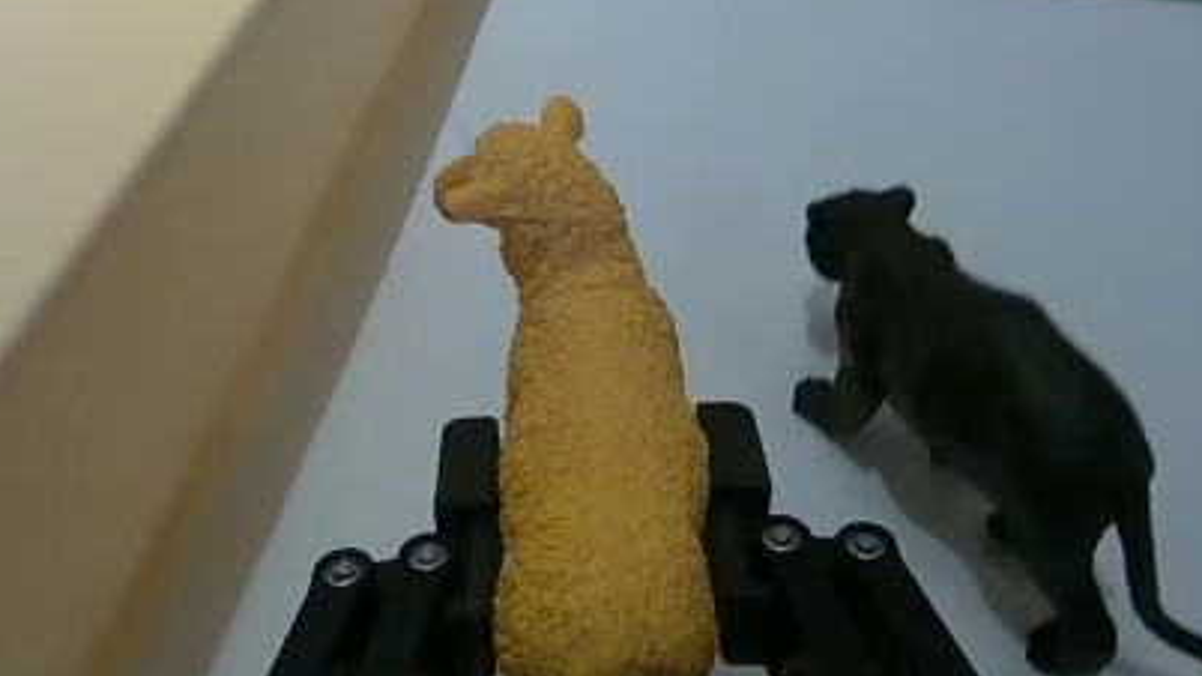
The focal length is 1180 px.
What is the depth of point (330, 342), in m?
0.254
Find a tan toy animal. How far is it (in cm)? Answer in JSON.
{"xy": [608, 608], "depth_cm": 14.3}
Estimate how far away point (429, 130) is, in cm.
30.6
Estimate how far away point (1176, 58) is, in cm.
35.1
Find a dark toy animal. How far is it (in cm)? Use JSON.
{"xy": [973, 366], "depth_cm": 17.9}
